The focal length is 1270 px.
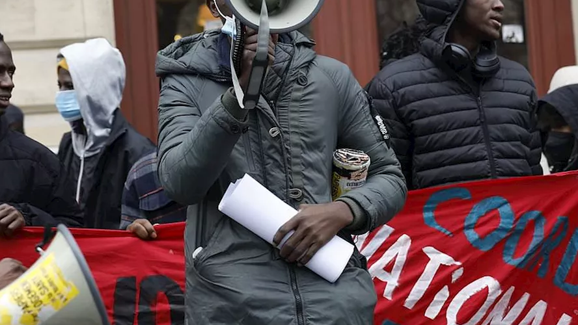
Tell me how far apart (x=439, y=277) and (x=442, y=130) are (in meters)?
0.65

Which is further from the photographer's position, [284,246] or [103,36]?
[103,36]

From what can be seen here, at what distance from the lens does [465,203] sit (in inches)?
220

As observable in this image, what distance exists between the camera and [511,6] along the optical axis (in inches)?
367

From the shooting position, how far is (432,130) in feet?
18.0

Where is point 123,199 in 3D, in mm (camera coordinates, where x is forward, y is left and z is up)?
(5647, 740, -167)

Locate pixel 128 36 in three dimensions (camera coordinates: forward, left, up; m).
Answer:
(9.05, 1.15, 0.90)

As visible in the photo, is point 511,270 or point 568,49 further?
point 568,49

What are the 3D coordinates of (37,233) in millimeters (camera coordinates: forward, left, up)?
(5246, 1046, -294)

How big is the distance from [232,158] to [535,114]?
222 cm

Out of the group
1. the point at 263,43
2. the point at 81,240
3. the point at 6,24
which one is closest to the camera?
the point at 263,43

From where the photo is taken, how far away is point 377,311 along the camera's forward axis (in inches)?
217

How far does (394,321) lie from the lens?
5522 mm

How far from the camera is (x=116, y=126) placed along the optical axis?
6188mm

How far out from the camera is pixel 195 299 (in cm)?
401

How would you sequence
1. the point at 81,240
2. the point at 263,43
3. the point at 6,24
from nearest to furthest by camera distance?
the point at 263,43 < the point at 81,240 < the point at 6,24

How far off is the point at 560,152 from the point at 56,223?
2784 millimetres

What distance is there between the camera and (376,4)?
9.23 meters

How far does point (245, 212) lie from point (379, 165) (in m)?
0.61

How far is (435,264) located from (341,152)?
5.27 feet

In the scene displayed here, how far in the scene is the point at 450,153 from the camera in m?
5.51

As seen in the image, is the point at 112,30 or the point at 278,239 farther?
the point at 112,30

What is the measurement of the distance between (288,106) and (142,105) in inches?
197
